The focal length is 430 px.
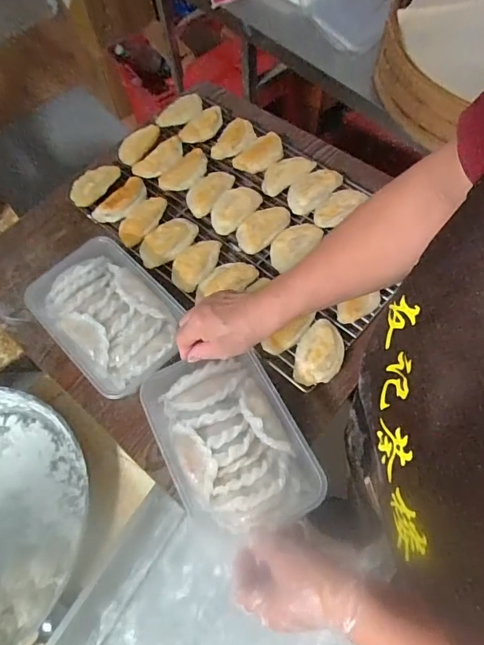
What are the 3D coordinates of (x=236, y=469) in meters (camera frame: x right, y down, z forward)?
(-0.007, 0.165, 0.478)

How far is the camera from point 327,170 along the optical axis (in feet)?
2.29

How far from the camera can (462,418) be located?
0.23 m

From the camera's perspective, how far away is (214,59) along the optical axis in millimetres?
1258

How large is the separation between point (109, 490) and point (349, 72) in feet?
2.82

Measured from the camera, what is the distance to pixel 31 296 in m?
0.59

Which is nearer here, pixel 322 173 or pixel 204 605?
pixel 204 605

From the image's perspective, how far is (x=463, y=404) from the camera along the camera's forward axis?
23.4 centimetres

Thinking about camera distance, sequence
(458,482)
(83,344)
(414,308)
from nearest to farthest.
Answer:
(458,482) < (414,308) < (83,344)

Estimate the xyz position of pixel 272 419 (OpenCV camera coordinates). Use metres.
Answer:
(0.036, 0.115, 0.505)

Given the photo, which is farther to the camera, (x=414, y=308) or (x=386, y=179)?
(x=386, y=179)

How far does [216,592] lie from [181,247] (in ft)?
1.64

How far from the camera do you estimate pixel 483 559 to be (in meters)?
0.20

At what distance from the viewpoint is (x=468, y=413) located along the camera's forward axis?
230mm

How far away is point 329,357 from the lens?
56.3 centimetres

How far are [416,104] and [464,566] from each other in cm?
68.2

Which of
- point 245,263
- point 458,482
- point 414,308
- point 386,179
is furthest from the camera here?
point 386,179

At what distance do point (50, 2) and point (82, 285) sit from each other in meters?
1.58

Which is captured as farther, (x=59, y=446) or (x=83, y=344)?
(x=59, y=446)

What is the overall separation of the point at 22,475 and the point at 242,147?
0.65 meters

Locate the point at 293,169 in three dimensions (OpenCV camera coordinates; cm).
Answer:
(8.5, -25.4, 70.8)

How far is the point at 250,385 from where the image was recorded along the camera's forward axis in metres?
0.53

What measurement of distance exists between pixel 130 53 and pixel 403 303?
1731mm
